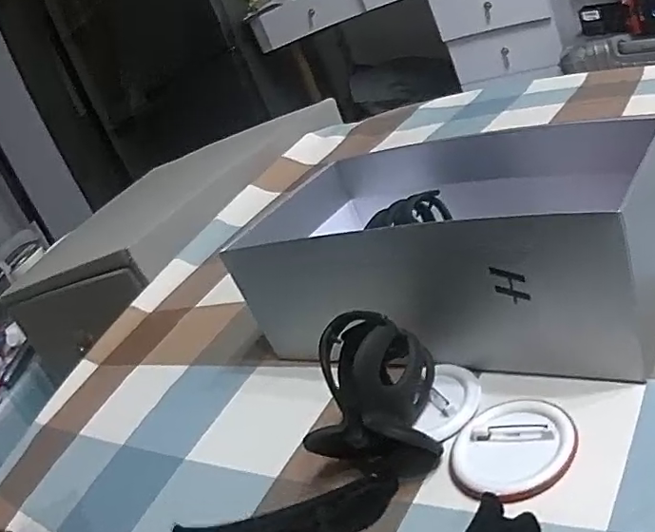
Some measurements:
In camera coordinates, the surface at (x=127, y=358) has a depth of 40.5 cm.
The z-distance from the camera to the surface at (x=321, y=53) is 221.0 cm.
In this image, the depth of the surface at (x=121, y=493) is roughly 26.0 cm.
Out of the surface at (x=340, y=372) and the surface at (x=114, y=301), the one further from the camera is the surface at (x=114, y=301).
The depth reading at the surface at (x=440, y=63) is 202.3 cm.
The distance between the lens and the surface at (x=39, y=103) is 265.2 cm.
